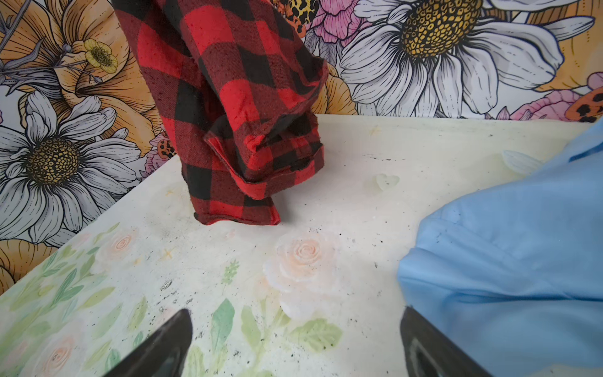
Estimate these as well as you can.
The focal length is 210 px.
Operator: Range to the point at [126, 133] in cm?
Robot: Depth: 57.3 cm.
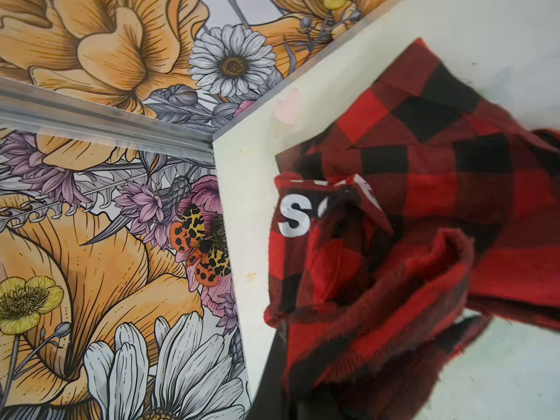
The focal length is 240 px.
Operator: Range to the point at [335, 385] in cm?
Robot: Depth: 6.6 cm.
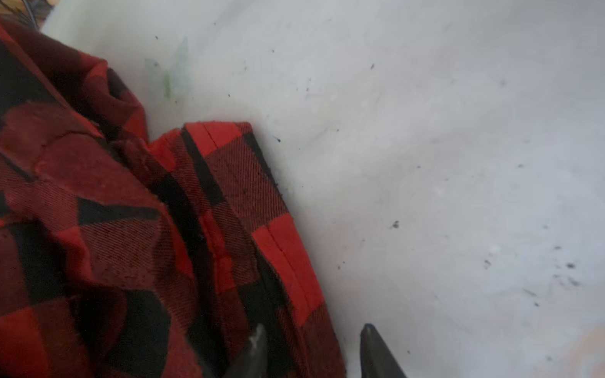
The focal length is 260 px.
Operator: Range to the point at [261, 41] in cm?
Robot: Depth: 13.4 cm.
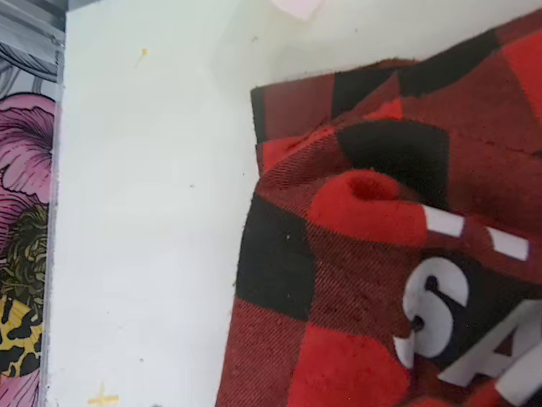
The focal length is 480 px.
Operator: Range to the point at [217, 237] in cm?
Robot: Depth: 27.7 cm.
